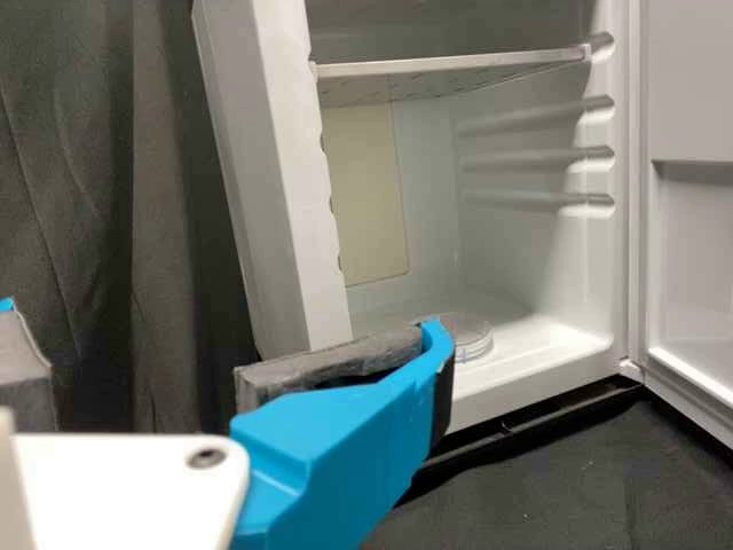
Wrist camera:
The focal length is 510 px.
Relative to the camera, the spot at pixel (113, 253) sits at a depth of 77.3 cm.
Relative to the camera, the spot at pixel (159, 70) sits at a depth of 71.2 cm.
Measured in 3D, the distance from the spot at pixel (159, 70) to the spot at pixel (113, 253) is 27.3 cm.
